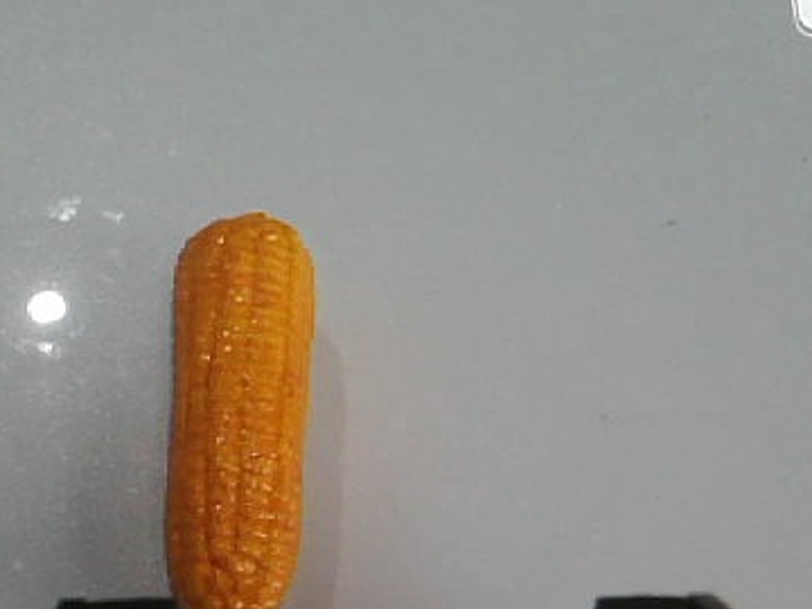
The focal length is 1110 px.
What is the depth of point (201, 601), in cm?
30.7
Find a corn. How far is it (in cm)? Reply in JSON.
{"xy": [246, 274], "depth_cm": 33.6}
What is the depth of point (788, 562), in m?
0.353
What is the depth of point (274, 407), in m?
0.322
